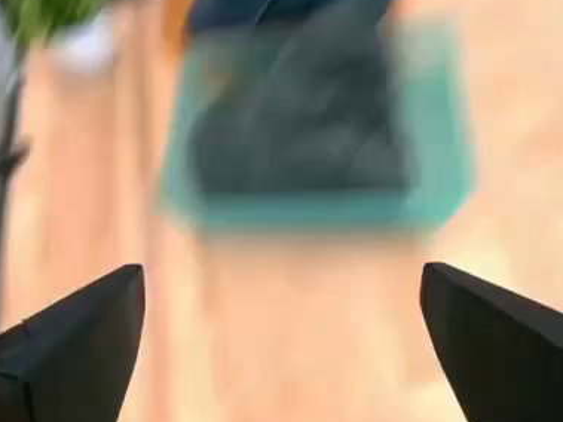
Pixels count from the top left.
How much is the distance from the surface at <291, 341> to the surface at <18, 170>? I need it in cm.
39.3 cm
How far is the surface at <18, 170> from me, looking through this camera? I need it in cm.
55.0 cm
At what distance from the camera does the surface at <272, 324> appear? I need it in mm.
414 mm
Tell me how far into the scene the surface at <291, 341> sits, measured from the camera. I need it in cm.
40.5 cm
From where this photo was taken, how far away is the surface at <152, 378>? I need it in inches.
16.2 in
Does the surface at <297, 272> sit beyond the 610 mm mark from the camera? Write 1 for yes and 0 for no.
0
